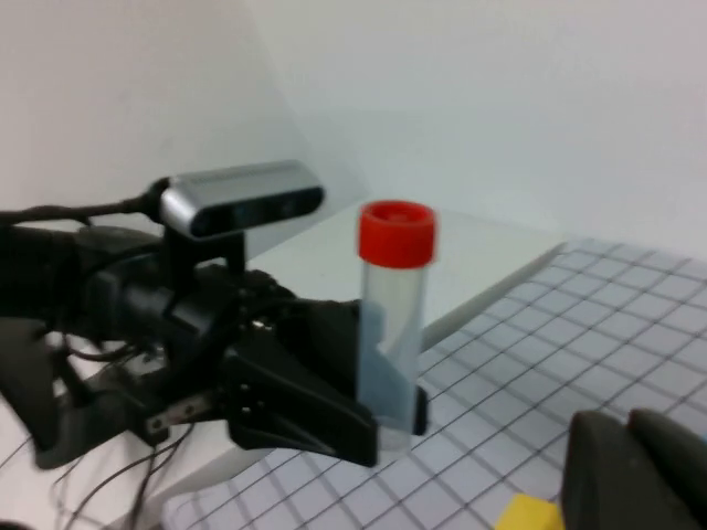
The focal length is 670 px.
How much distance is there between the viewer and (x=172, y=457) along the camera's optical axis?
753mm

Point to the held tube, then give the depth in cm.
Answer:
(393, 319), 23.7 cm

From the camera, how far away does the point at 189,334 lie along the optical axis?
12.44 inches

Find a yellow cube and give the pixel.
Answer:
(529, 515)

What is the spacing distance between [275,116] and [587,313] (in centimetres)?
89.7

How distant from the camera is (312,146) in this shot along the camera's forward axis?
1.464 meters

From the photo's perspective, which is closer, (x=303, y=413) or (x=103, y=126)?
(x=303, y=413)

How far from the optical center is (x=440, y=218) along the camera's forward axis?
109.9 cm

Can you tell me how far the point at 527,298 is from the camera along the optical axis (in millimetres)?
774

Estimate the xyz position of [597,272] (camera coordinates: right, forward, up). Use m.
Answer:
(0.287, 0.766, 0.002)

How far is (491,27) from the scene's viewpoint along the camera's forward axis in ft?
2.610

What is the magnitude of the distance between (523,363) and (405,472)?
16.8 cm

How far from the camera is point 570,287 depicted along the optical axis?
2.495 feet

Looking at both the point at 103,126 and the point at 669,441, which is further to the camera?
the point at 103,126

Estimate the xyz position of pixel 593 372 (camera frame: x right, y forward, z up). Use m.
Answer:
(0.230, 0.623, -0.092)

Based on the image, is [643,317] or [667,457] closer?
[667,457]

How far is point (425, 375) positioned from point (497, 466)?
0.166 meters

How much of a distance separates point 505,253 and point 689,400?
386mm

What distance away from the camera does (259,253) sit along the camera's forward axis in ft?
4.726
